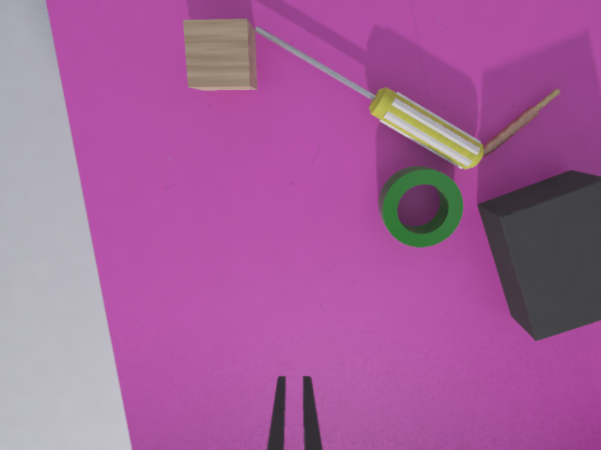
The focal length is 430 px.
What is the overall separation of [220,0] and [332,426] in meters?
0.31

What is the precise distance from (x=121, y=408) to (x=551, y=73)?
4.883ft

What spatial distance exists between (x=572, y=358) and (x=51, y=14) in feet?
1.38

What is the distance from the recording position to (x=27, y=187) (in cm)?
119.8

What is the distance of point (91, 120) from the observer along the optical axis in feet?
0.92

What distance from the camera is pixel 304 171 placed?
28.4 cm

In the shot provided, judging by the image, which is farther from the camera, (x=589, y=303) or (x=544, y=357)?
(x=544, y=357)

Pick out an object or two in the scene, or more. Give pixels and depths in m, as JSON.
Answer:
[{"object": "screwdriver", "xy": [406, 116], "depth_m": 0.256}, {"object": "box", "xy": [548, 251], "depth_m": 0.256}, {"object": "cube", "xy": [221, 54], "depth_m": 0.235}, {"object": "plug", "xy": [517, 124], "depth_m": 0.266}]

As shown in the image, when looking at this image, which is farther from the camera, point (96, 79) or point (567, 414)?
point (567, 414)

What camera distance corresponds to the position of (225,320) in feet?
1.03

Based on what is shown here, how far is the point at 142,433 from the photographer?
13.39 inches

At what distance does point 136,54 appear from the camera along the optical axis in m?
0.27

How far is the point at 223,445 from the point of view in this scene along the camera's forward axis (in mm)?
341

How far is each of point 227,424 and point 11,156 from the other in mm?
1168

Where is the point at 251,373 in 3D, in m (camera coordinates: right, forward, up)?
(-0.037, 0.324, -0.112)

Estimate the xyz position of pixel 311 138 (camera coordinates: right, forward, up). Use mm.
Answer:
(7, 279, 56)

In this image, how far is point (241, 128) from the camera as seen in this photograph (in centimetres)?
27.9

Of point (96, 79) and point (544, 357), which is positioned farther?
point (544, 357)
